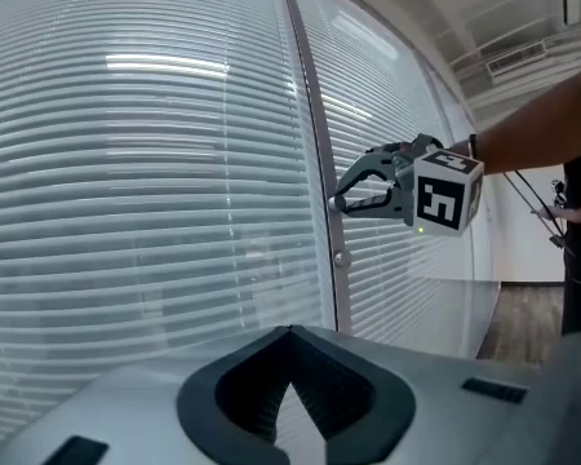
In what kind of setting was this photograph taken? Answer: It was taken indoors, beside a glazed partition fitted with horizontal blinds.
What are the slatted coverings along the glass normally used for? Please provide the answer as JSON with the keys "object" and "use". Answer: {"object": "blinds", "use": "controlling light and providing privacy"}
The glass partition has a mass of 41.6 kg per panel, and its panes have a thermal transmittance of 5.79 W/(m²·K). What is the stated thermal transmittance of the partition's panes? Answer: The stated thermal transmittance of the panes is 5.79 W/(m²·K).
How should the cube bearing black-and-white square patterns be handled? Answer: It should be handled without covering, scratching or smudging its printed patterns, so that they remain readable.
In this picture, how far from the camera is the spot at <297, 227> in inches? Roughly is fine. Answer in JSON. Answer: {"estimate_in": 12}
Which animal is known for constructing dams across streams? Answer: The beaver
